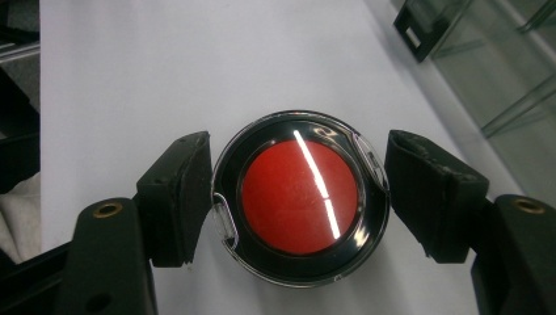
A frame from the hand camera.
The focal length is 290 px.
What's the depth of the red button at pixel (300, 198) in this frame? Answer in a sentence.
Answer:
Judging by eye, the red button at pixel (300, 198) is 8.6cm from the camera.
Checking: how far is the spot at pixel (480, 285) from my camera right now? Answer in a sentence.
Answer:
In this image, the depth of the spot at pixel (480, 285) is roughly 6.5cm.
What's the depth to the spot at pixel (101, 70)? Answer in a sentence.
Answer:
The camera depth at the spot at pixel (101, 70) is 15.2cm.
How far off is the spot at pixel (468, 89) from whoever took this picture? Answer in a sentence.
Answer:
The camera sees the spot at pixel (468, 89) at a depth of 13.0cm.
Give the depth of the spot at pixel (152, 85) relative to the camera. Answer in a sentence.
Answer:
The spot at pixel (152, 85) lies at roughly 14.7cm from the camera.
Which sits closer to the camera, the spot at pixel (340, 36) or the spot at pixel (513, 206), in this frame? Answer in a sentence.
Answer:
Checking the spot at pixel (340, 36) against the spot at pixel (513, 206), the one with less depth is the spot at pixel (513, 206).
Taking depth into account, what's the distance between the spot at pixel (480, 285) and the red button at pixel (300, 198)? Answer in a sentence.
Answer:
The 3D distance between the spot at pixel (480, 285) and the red button at pixel (300, 198) comes to 4.8cm.
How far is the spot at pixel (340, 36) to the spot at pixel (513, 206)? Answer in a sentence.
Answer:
The estimated distance from the spot at pixel (513, 206) to the spot at pixel (340, 36) is 12.3cm.
